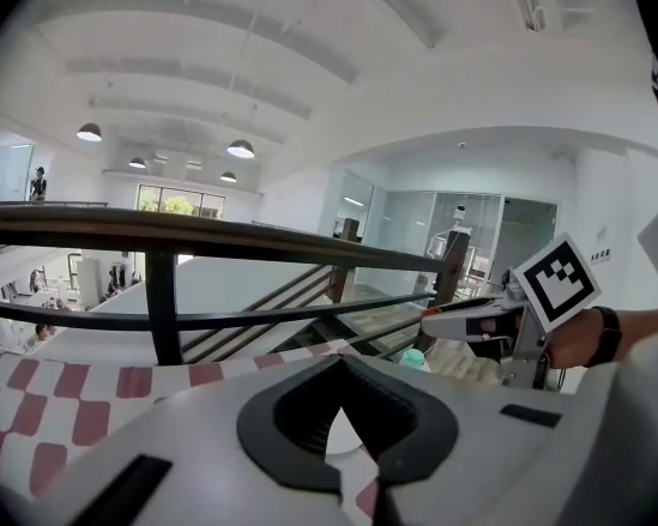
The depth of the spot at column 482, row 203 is 2.29 m.
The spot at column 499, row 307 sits 0.14 m from the camera.
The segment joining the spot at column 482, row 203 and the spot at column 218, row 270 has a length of 3.80 m.
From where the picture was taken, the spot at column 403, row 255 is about 0.71 m away.
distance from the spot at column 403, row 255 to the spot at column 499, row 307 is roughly 0.59 m
